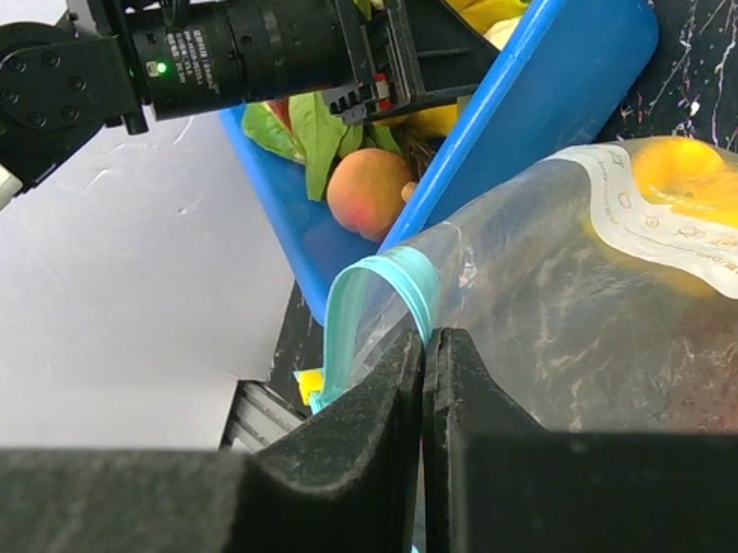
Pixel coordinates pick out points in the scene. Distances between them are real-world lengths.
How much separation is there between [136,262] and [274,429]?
22.2 centimetres

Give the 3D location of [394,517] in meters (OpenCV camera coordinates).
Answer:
(0.004, 0.034, 0.093)

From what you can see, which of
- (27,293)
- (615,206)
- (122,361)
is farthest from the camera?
(122,361)

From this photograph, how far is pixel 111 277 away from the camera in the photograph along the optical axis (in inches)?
27.03

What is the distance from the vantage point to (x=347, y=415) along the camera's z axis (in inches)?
3.85

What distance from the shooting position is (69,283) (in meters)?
0.668

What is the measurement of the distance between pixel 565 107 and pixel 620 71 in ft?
0.153

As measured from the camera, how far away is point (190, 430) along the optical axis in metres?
0.759

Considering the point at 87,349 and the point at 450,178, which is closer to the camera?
the point at 450,178

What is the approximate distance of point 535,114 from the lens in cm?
38.0

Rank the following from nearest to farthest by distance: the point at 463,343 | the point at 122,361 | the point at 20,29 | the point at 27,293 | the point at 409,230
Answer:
1. the point at 463,343
2. the point at 20,29
3. the point at 409,230
4. the point at 27,293
5. the point at 122,361

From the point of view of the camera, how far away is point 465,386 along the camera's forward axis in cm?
10.6

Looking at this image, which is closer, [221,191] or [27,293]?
[27,293]

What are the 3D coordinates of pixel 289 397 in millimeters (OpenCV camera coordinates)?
(-81, 127, 708)

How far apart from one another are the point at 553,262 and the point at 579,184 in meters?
0.030

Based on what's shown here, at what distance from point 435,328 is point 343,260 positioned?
0.351 m

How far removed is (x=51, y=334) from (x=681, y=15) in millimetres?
613

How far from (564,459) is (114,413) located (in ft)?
2.436

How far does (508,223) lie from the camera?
18.2cm

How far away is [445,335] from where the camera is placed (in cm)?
13.8

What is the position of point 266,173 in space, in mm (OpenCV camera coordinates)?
(-85, -88, 572)

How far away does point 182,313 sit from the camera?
730 millimetres

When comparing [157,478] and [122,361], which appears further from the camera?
[122,361]
